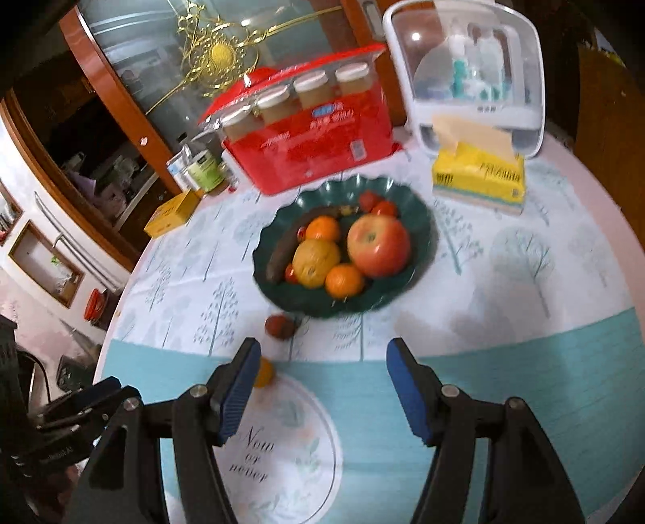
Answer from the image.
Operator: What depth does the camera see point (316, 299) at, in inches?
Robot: roughly 11.2 inches
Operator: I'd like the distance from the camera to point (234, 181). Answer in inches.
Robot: roughly 22.7 inches
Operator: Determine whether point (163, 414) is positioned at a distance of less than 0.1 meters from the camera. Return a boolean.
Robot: true
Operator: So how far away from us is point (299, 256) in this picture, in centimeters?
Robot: roughly 27.3 centimeters
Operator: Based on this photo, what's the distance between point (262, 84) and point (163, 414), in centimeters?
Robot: roughly 42.9 centimeters
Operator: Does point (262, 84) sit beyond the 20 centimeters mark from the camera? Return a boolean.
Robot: true
